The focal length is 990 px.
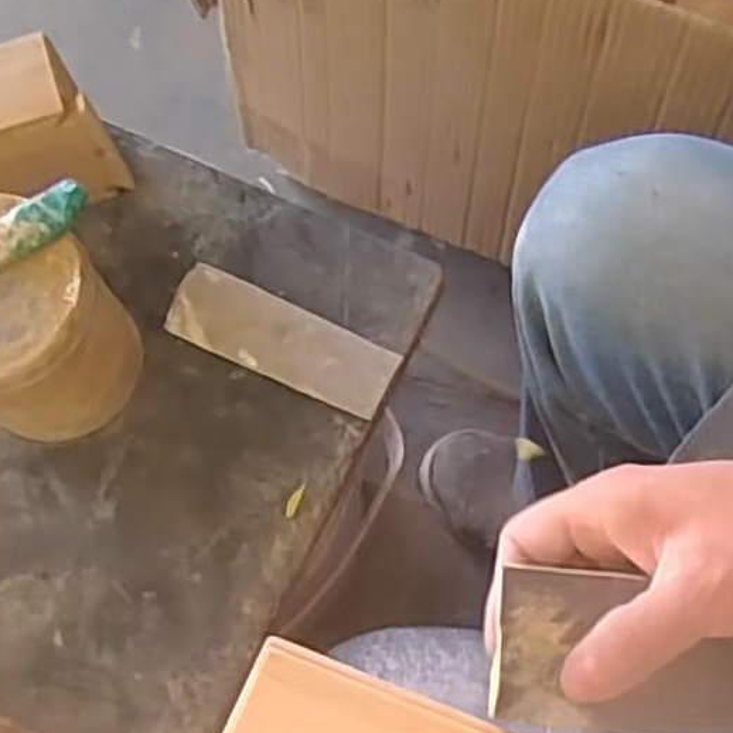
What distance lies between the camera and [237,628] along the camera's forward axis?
0.445 metres

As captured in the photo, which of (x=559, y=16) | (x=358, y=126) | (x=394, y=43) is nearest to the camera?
(x=559, y=16)

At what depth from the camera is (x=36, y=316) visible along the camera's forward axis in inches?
15.83

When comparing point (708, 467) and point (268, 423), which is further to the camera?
point (268, 423)

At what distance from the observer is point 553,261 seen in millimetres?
446

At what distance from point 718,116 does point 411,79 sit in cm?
20.4

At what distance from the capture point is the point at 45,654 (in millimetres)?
447

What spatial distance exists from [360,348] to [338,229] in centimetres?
7.0

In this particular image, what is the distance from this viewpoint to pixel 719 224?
16.19 inches

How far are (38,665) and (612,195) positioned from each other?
326mm

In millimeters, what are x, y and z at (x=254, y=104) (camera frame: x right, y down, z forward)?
(-84, -199, 762)

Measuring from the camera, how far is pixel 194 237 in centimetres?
51.2

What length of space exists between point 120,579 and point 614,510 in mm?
241

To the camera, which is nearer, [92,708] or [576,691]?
[576,691]

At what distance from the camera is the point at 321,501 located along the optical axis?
0.463 metres

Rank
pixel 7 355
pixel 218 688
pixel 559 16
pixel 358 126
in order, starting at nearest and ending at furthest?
pixel 7 355 → pixel 218 688 → pixel 559 16 → pixel 358 126

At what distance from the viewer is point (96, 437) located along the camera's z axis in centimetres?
48.2

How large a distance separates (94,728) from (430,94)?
0.438m

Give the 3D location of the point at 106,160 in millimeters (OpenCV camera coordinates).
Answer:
(-124, -99, 490)

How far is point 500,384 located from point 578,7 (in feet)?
1.172

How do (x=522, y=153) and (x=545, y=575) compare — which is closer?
(x=545, y=575)

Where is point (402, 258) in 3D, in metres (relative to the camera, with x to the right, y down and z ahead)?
(0.019, -0.055, 0.498)

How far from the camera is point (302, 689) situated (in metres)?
0.335
